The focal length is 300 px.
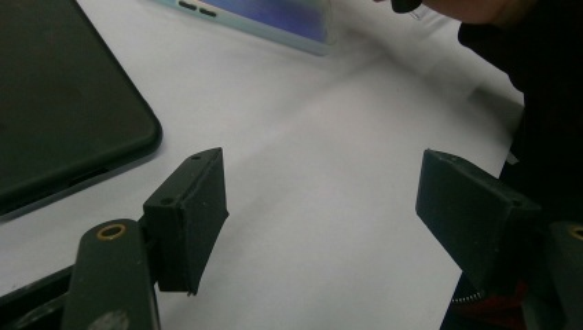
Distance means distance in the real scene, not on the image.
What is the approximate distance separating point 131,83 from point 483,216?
15.8cm

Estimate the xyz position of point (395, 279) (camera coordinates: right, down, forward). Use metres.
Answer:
(0.059, 0.065, 0.170)

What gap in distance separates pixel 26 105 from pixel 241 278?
11.7 cm

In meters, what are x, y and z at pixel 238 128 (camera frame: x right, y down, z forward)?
(-0.031, -0.021, 0.173)

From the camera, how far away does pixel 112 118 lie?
13.6cm

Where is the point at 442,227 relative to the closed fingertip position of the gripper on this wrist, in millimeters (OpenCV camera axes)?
(36, 17, -21)

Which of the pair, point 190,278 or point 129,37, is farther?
point 129,37

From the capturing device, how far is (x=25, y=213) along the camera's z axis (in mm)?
115

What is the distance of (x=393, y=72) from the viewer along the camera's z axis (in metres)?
0.27

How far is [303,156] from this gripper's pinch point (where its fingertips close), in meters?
0.07

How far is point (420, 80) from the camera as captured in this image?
0.28m

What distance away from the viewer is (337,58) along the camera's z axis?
24.1 cm

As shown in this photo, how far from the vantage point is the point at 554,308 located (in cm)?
6.1

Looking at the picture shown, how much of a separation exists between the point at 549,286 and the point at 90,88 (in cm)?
17.6

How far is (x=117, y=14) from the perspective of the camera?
17.5cm

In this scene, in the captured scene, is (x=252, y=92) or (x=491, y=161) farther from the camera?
(x=491, y=161)

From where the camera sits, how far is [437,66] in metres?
0.30

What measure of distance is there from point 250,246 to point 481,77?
0.33 metres

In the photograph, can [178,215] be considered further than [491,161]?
No

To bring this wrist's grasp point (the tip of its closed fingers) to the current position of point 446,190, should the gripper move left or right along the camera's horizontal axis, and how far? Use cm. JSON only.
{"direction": "right", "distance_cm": 3.6}

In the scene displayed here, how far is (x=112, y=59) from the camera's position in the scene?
15.0 centimetres

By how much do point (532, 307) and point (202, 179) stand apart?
8.3 cm

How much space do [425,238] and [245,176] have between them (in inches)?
4.86

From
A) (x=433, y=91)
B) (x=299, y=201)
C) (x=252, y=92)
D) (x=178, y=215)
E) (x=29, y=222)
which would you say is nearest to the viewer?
(x=178, y=215)

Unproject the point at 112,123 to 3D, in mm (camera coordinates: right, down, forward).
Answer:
(-82, -19, 135)

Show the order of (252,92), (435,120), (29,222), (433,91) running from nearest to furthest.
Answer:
(29,222) < (252,92) < (435,120) < (433,91)

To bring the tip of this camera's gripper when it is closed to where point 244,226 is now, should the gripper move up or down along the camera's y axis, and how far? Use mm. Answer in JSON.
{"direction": "down", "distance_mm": 28}
